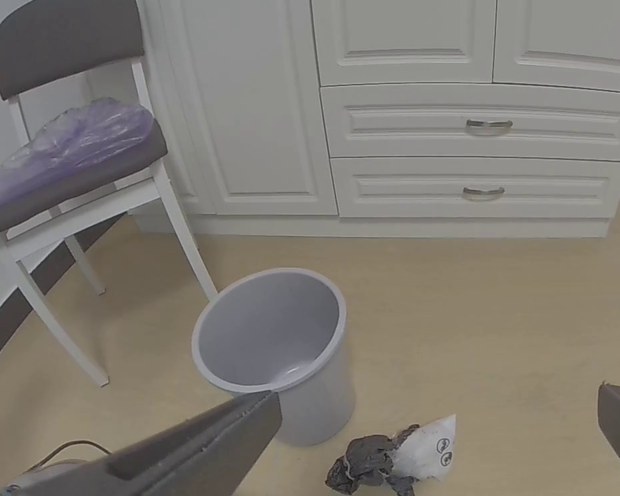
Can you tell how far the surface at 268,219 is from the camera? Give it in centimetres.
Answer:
108.8
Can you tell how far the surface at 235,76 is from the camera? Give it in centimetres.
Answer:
82.3
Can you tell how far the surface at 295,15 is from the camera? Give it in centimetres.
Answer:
68.7
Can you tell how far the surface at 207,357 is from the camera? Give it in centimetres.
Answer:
50.8
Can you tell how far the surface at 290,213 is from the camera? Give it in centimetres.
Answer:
103.8
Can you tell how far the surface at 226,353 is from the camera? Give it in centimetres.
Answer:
57.9
